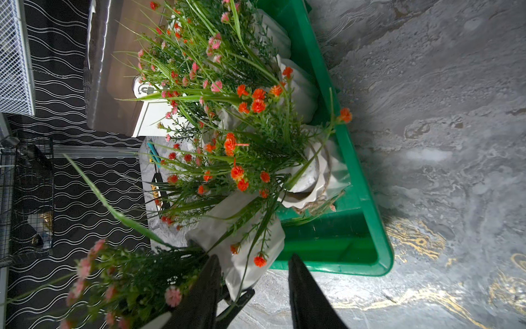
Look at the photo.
the green storage box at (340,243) left/right of gripper	right
the green storage box forward offset from the gripper tips along the approach axis (cm)	10.2
